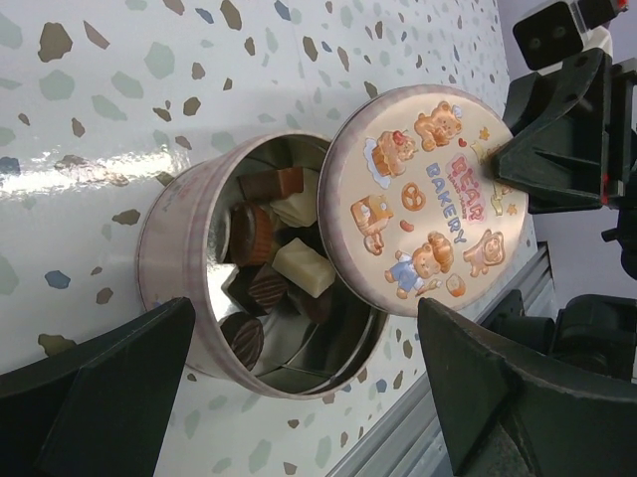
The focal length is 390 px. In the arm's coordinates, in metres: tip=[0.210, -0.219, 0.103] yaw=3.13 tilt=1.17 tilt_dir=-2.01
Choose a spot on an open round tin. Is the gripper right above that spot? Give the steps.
Open round tin: at (174, 248)
Going straight down, the gripper lands at: (188, 303)
Error right in the image: about -0.030 m
Error up in the image: about 0.024 m
Image right, in the arm's axes = (cos(yaw), sin(yaw)) = (cos(3.13), sin(3.13)) = (-1.000, 0.012)
Image up, in the arm's axes = (-sin(yaw), cos(yaw)) = (-0.012, -1.000)
Move = error right * image right + error up * image up = -0.030 * (-1.000, 0.012) + 0.024 * (-0.012, -1.000) = (0.030, -0.024) m
Goal = tip + move = (0.210, -0.219) + (0.030, -0.024) = (0.240, -0.243) m
Distance to move = sqrt(0.030^2 + (-0.024)^2) = 0.038 m
Lined up (within 0.02 m)? 0.038 >= 0.02, so no
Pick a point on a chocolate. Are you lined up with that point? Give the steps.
Chocolate: at (299, 266)
Going straight down, the gripper lands at: (188, 303)
Error right in the image: about 0.052 m
Error up in the image: about 0.022 m
Image right, in the arm's axes = (cos(yaw), sin(yaw)) = (cos(3.13), sin(3.13)) = (-1.000, 0.012)
Image up, in the arm's axes = (-sin(yaw), cos(yaw)) = (-0.012, -1.000)
Move = error right * image right + error up * image up = 0.052 * (-1.000, 0.012) + 0.022 * (-0.012, -1.000) = (-0.052, -0.021) m
Goal = tip + move = (0.210, -0.219) + (-0.052, -0.021) = (0.158, -0.240) m
Distance to move = sqrt((-0.052)^2 + (-0.021)^2) = 0.056 m
Lined up (within 0.02 m)? 0.056 >= 0.02, so no
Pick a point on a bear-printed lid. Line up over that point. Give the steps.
Bear-printed lid: at (428, 199)
Going straight down, the gripper lands at: (188, 303)
Error right in the image: about 0.086 m
Error up in the image: about 0.057 m
Image right, in the arm's axes = (cos(yaw), sin(yaw)) = (cos(3.13), sin(3.13)) = (-1.000, 0.012)
Image up, in the arm's axes = (-sin(yaw), cos(yaw)) = (-0.012, -1.000)
Move = error right * image right + error up * image up = 0.086 * (-1.000, 0.012) + 0.057 * (-0.012, -1.000) = (-0.087, -0.056) m
Goal = tip + move = (0.210, -0.219) + (-0.087, -0.056) = (0.123, -0.275) m
Distance to move = sqrt((-0.087)^2 + (-0.056)^2) = 0.103 m
Already lined up (within 0.02 m)? 0.103 >= 0.02, so no
